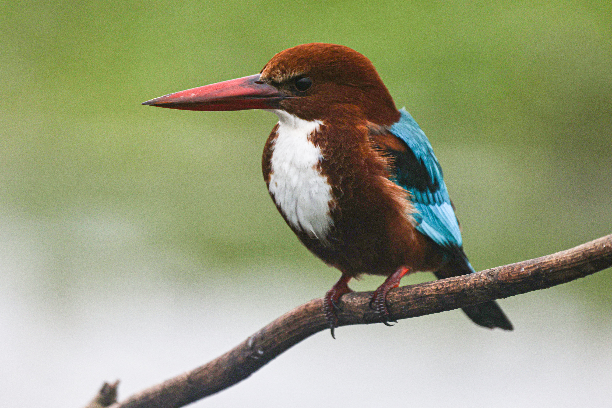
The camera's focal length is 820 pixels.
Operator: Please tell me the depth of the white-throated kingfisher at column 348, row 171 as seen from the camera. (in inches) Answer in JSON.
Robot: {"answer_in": 13.6}
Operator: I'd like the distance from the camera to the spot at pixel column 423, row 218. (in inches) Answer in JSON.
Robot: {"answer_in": 14.6}
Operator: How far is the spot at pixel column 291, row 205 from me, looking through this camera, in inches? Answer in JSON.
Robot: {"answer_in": 14.0}
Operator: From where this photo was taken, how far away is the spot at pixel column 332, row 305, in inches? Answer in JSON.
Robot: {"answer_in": 15.0}
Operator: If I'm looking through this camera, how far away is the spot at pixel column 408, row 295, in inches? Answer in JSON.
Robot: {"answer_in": 13.5}
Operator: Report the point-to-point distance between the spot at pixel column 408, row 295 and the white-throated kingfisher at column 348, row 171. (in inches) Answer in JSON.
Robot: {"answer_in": 2.3}
